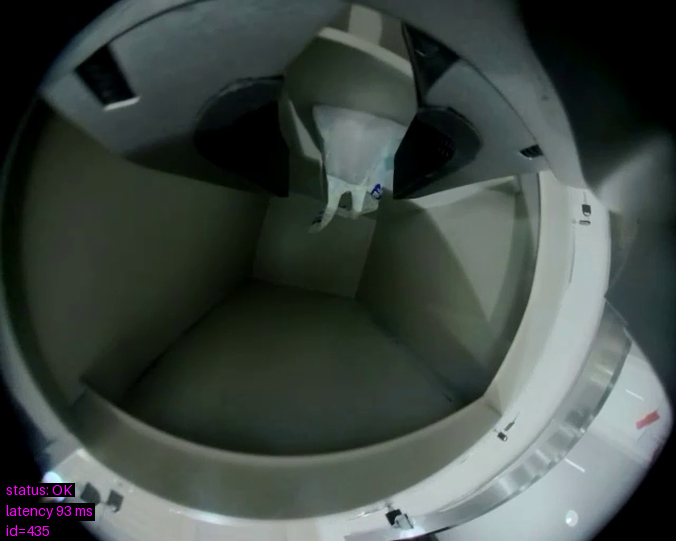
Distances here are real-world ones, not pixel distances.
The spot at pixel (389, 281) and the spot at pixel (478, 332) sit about 20.0 cm from each other.
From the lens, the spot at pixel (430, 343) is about 19.2 cm away.
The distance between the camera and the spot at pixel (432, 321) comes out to 20.0 cm.
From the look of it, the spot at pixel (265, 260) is 35.1 cm from the camera.
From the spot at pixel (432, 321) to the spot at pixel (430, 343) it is 3.1 cm.
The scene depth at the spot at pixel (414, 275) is 25.7 cm.
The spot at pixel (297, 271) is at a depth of 37.7 cm.
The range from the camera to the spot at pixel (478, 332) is 13.3 cm.
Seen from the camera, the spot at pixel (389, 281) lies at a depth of 32.2 cm.
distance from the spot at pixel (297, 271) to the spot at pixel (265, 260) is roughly 8.1 cm
